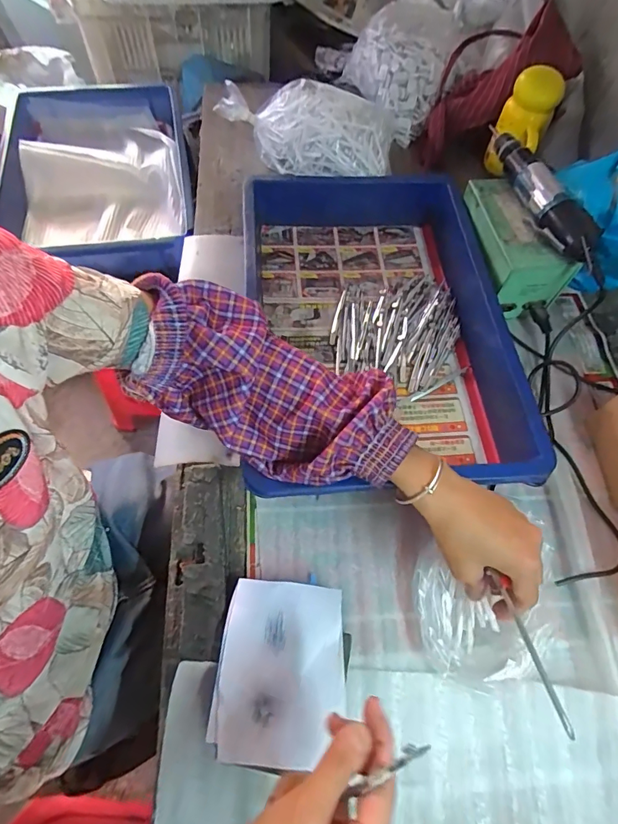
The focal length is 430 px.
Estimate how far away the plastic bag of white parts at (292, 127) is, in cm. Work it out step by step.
Opposite edges: (215, 111), (387, 111)
True span ≈ 26.7 cm
Span in the image = 387 − 215 = 172 px
Distance from the camera = focal length × true span / span in the image = 430 × 26.7 / 172 = 66.8 cm
